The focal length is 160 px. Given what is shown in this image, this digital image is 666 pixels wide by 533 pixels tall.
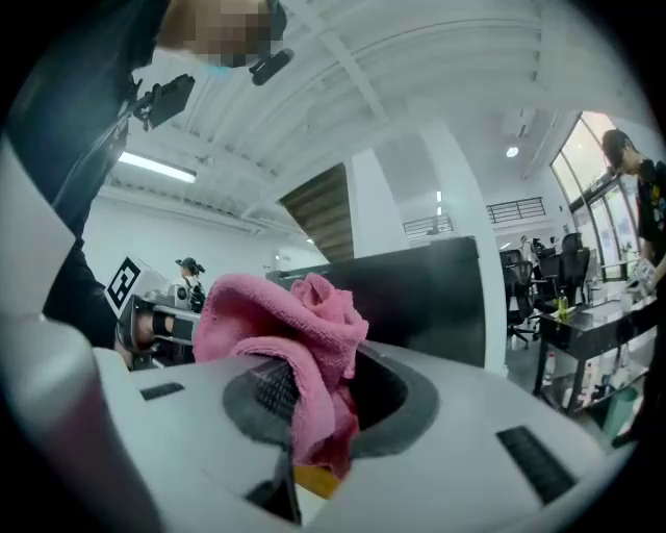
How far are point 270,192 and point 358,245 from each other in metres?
1.711

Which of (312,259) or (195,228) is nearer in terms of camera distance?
(195,228)

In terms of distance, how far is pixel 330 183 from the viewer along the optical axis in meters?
2.257

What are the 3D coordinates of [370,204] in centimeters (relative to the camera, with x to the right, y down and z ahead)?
(53.6, -76.5, 194.6)

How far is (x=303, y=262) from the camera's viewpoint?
482.1 centimetres

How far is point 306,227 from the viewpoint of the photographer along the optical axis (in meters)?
3.058

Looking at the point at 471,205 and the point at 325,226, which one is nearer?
the point at 471,205

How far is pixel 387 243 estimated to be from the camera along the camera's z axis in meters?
2.323

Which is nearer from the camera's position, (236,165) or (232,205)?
(236,165)

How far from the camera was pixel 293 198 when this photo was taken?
2.556m

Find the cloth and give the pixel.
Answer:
[281,313]

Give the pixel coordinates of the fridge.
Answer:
(428, 302)

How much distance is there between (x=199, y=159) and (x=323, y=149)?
56.92 inches

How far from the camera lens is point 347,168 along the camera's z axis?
171.2 cm

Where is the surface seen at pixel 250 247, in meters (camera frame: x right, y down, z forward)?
(-1.893, -0.375, 3.488)

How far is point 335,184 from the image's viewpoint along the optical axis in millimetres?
2276

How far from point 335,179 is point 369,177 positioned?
1.746 feet

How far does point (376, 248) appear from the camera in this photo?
1.834 m

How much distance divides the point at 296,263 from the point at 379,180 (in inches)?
123.41
